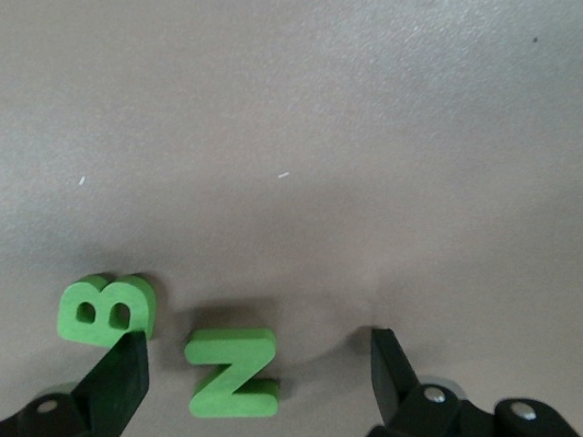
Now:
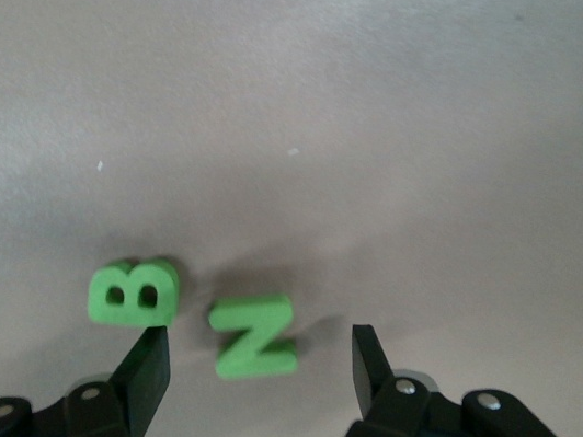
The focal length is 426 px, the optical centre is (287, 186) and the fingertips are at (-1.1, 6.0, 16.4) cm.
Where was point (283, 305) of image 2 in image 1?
[265, 341]
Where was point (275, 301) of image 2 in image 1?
[257, 337]
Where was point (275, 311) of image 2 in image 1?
[257, 348]
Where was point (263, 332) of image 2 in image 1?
[242, 369]
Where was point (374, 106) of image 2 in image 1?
[372, 130]
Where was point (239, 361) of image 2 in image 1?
[215, 399]
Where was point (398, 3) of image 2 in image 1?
[401, 22]
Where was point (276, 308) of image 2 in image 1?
[258, 344]
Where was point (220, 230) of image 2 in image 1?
[203, 254]
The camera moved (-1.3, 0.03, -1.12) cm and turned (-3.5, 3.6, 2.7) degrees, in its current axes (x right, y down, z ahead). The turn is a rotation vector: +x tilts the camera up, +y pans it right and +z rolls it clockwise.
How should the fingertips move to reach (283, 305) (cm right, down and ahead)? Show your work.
In image 1: (265, 341)
Lens distortion: small
Corrected for the turn = (265, 341) rotated by (3.5, -3.6, -2.7) degrees = (245, 314)
Parallax in x = 245 − 283 = -38 px
Pixels from centre = 245 − 287 = -42 px
Depth = (focal length × move right − pixels from centre × move ahead) / parallax = (426 × (-1.3) − (-42) × (-1.12)) / (-38) = (-553.8 − 47.04) / (-38) = -600.84 / (-38) = 15.8 cm
Right of the camera = (x − centre x) × depth / focal length = (283 − 287) × 15.8 / 426 = -0.1 cm
Down from the camera = (y − centre y) × depth / focal length = (305 − 186) × 15.8 / 426 = 4.4 cm
Offset = (right, down, depth) − fingertips = (-0.1, 4.4, 15.8) − (-1.1, 6.0, 16.4) = (1.0, -1.6, -0.6) cm
Between the fingers? maybe
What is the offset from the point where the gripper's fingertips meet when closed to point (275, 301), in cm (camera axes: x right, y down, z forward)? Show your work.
In image 1: (257, 337)
Lens distortion: small
Corrected for the turn = (257, 337) rotated by (3.5, -3.6, -2.7) degrees = (237, 311)
Parallax in x = 237 − 275 = -38 px
Pixels from centre = 237 − 287 = -50 px
Depth = (focal length × move right − pixels from centre × move ahead) / parallax = (426 × (-1.3) − (-50) × (-1.12)) / (-38) = (-553.8 − 56) / (-38) = -609.8 / (-38) = 16.0 cm
Right of the camera = (x − centre x) × depth / focal length = (275 − 287) × 16.0 / 426 = -0.5 cm
Down from the camera = (y − centre y) × depth / focal length = (301 − 186) × 16.0 / 426 = 4.3 cm
Offset = (right, down, depth) − fingertips = (-0.5, 4.3, 16.0) − (-1.1, 6.0, 16.4) = (0.6, -1.7, -0.4) cm
Between the fingers? maybe
